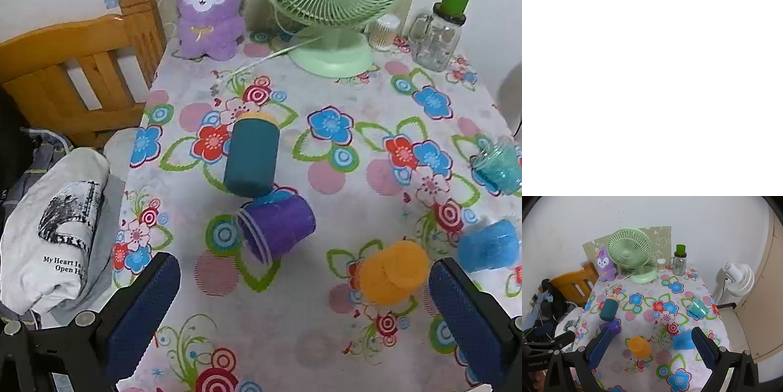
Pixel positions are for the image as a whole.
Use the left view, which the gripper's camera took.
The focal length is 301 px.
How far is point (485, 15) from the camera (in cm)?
61.6
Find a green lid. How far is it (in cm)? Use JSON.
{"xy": [455, 1], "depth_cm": 46.0}
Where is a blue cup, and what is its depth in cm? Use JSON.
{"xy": [491, 244], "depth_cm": 32.6}
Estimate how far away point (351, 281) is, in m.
0.353
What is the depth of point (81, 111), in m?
0.694
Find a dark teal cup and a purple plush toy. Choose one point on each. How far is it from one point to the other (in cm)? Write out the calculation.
Dark teal cup: pixel (250, 160), depth ≈ 37.8 cm
Purple plush toy: pixel (209, 11), depth ≈ 47.8 cm
Difference in the image plane ≈ 29.6 cm
Depth difference = 47.8 - 37.8 = 10.0 cm
Distance = √(difference in the image plane² + depth difference²) = √(29.6² + 10.0²) = 31.2 cm
